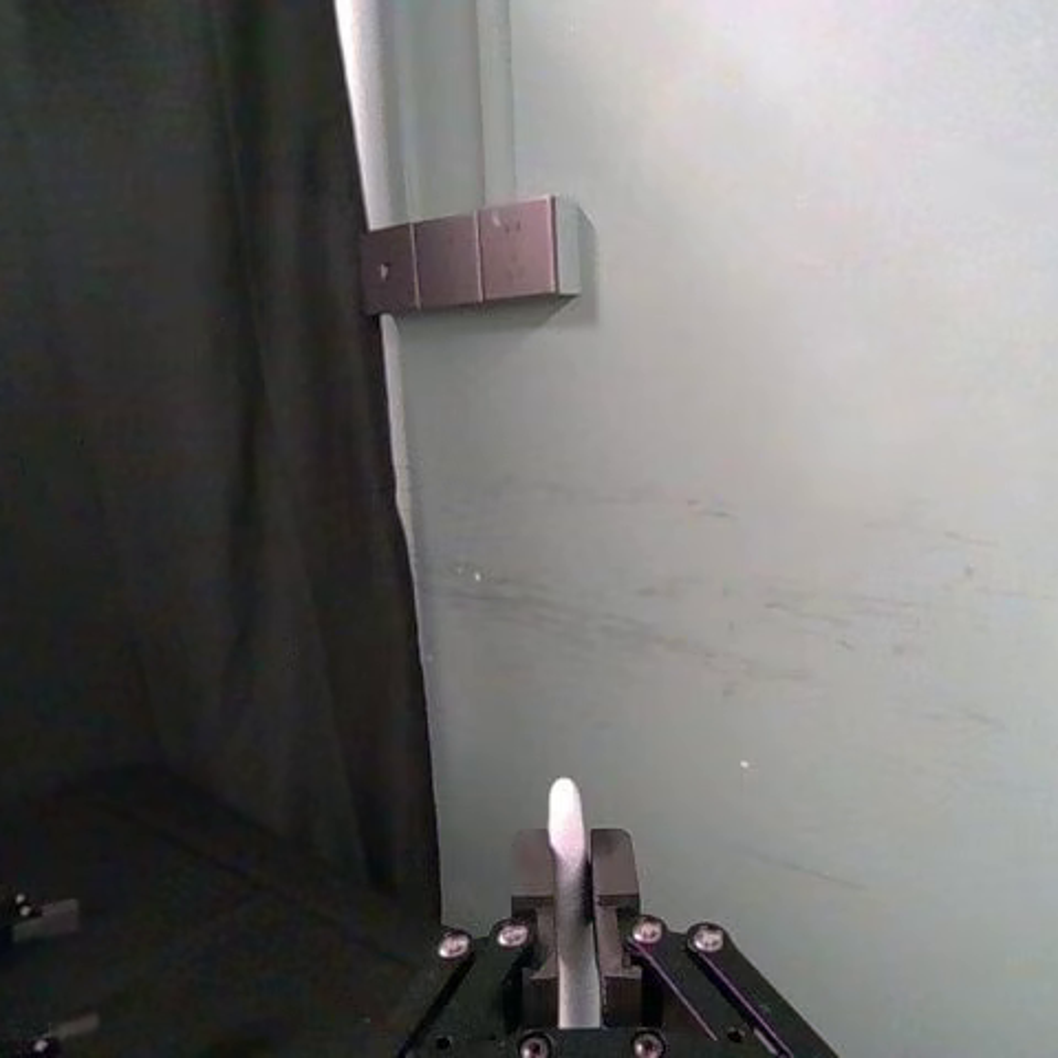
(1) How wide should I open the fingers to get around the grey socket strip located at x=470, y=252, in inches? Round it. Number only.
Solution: 3
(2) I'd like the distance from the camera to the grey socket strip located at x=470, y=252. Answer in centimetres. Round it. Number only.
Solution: 85
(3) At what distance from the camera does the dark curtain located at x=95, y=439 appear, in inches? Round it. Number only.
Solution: 34
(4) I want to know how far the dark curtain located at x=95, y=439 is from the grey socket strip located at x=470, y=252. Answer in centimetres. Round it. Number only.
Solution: 42
